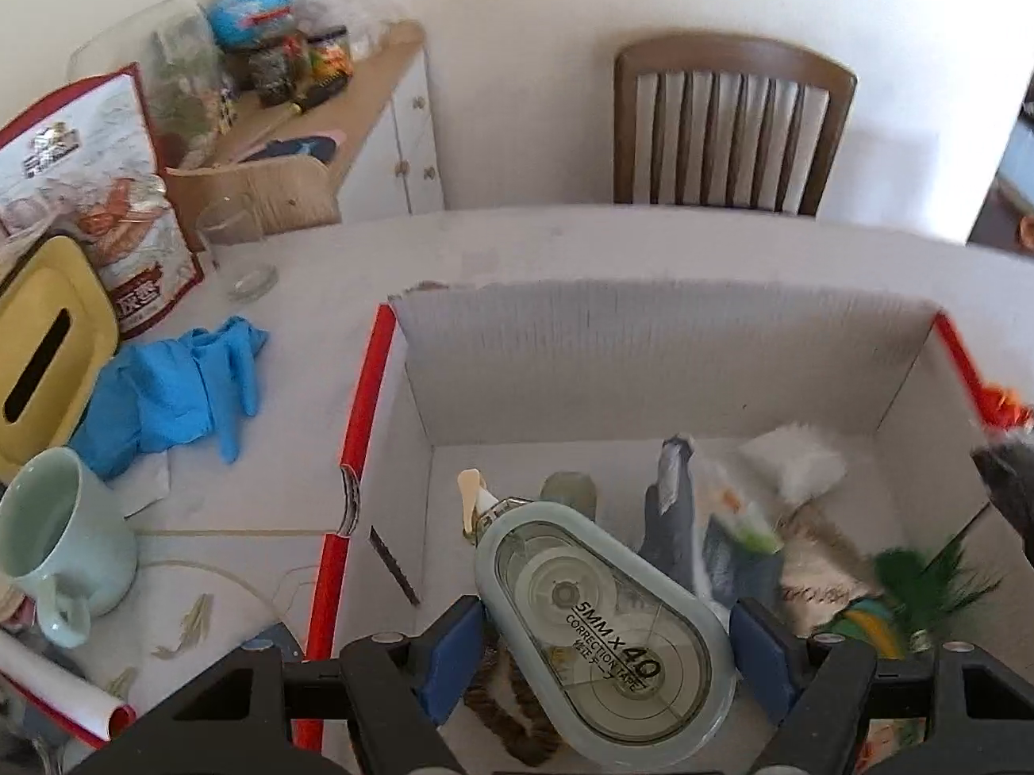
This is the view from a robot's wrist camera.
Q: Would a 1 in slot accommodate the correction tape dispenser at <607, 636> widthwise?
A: No.
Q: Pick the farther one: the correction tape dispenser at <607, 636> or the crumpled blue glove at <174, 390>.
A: The crumpled blue glove.
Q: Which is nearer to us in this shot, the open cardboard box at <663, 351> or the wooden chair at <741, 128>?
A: The open cardboard box.
